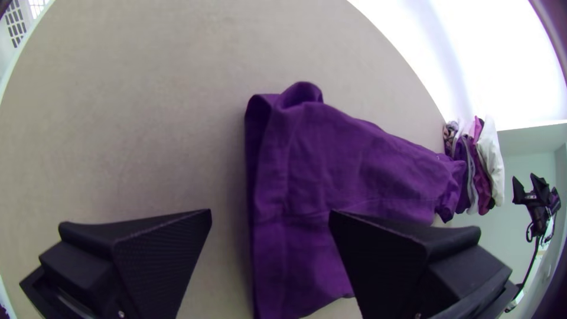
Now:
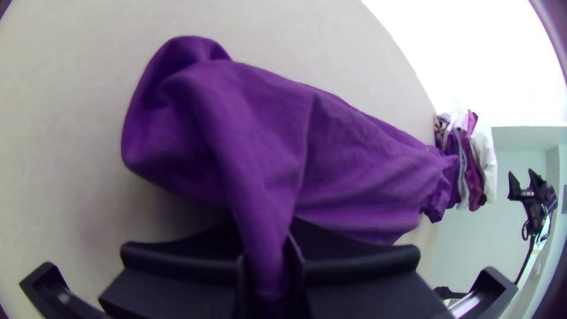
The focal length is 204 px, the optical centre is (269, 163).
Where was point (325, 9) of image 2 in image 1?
[346, 40]
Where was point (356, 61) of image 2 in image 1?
[372, 84]
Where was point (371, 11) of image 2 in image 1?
[382, 33]
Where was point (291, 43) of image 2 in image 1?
[323, 75]
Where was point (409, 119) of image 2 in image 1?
[419, 130]
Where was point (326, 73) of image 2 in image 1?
[349, 99]
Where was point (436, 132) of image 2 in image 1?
[445, 140]
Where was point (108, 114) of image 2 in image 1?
[195, 132]
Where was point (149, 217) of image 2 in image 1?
[228, 212]
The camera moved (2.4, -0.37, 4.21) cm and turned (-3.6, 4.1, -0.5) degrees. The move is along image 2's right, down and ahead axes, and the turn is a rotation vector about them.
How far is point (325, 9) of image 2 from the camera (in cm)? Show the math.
Match in image 1: (346, 40)
Lens distortion: too large to triangulate
Depth ≈ 17.3 cm
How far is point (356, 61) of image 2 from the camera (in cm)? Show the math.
Match in image 1: (372, 84)
Lens distortion: too large to triangulate
Depth ≈ 19.8 cm
